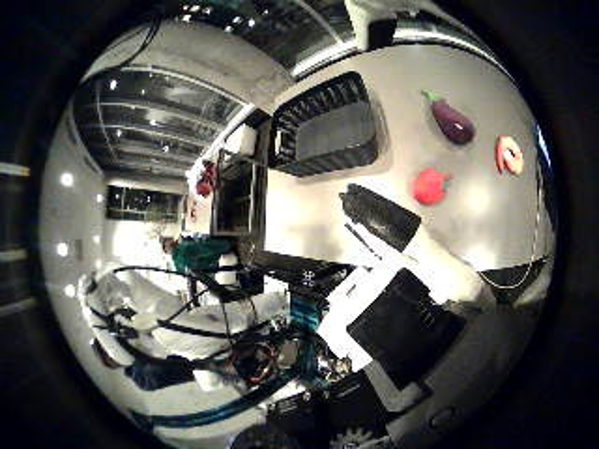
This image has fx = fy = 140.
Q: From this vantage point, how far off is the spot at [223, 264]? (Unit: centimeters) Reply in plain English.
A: In this image, the depth of the spot at [223, 264] is roughly 184 cm.
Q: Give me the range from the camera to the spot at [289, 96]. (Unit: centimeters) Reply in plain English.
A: Seen from the camera, the spot at [289, 96] lies at a depth of 64 cm.
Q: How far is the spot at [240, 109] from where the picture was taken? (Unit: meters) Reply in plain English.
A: The z-distance from the camera to the spot at [240, 109] is 2.09 m.
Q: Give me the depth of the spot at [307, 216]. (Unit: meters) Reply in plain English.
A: Measured from the camera, the spot at [307, 216] is 0.52 m away.
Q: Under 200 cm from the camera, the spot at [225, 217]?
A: no
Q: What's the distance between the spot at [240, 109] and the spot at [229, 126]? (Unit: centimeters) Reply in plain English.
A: The distance of the spot at [240, 109] from the spot at [229, 126] is about 43 cm.
